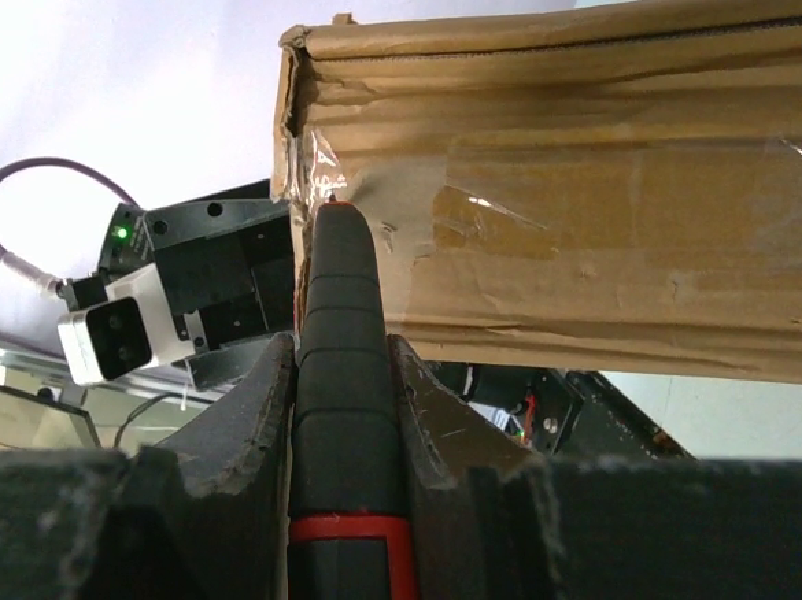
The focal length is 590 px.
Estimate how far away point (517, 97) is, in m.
0.21
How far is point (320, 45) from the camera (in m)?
0.22
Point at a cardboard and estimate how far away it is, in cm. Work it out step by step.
Pixel: (628, 169)
Opposite edges: (597, 8), (597, 367)
Span in pixels = 367 - 8 = 359 px
True span ≈ 12.2 cm
Distance from the camera = focal length * true span / span in pixels = 590 * 12.2 / 359 = 20.1 cm
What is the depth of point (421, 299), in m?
0.23
